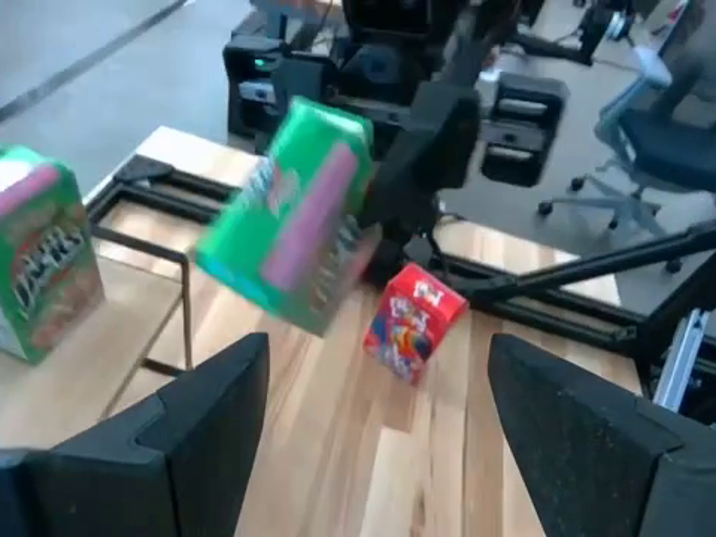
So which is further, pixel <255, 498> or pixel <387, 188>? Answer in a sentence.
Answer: Between pixel <255, 498> and pixel <387, 188>, the object deeper in the scene is pixel <255, 498>.
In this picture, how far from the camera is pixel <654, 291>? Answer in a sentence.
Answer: Seen from the camera, pixel <654, 291> lies at a depth of 204.6 cm.
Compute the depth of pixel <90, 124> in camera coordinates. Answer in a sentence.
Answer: Looking through the camera, pixel <90, 124> is about 213.7 cm away.
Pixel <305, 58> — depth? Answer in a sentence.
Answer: The z-distance from the camera to pixel <305, 58> is 25.5 cm.
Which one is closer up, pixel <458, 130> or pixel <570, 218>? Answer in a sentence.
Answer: Looking at pixel <458, 130> and pixel <570, 218>, what sits nearer the lens is pixel <458, 130>.
